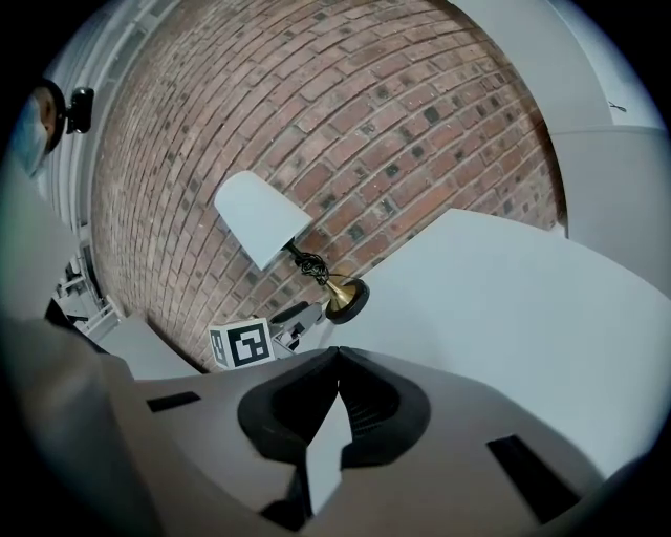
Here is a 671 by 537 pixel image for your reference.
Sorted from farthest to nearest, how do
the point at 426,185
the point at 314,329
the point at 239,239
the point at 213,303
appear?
the point at 213,303 > the point at 314,329 > the point at 426,185 > the point at 239,239

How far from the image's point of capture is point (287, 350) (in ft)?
0.76

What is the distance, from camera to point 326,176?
0.36 metres

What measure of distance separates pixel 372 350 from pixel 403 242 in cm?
30.5

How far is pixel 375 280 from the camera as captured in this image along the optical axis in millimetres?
399

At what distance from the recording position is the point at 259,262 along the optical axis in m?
0.30

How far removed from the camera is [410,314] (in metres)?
0.24

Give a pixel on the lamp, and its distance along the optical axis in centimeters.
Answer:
[261, 215], 26.6 centimeters

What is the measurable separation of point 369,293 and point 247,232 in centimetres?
29.5

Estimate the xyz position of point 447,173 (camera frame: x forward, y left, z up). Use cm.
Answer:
(33.7, -29.0, 25.5)

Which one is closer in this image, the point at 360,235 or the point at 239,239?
the point at 239,239

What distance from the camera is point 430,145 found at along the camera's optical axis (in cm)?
31.1

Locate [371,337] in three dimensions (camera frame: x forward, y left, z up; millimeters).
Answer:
(266, -59, -121)

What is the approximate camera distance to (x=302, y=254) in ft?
1.17

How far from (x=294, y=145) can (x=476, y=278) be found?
473 millimetres

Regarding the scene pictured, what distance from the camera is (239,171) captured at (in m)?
0.36

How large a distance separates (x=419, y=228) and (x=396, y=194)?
0.371ft

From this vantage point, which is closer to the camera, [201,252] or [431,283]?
[431,283]
